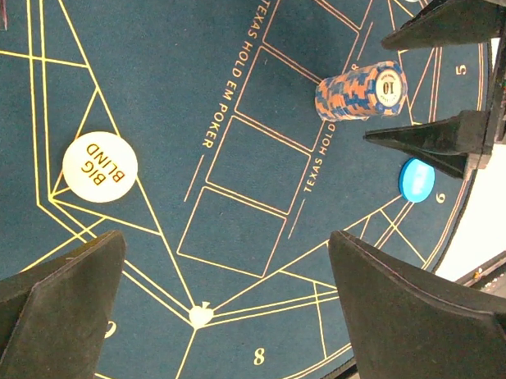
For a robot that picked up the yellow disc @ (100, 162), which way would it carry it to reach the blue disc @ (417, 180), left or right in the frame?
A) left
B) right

B

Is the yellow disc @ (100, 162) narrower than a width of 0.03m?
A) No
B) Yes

A

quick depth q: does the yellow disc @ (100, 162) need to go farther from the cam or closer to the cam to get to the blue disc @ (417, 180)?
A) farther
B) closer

A

